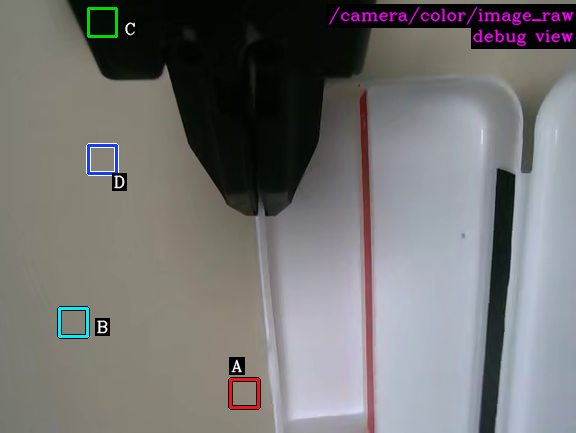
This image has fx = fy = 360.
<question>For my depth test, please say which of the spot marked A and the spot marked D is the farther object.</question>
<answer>spot marked A</answer>
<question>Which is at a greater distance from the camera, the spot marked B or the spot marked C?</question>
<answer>spot marked B</answer>
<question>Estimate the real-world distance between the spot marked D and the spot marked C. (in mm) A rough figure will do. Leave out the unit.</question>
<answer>61</answer>
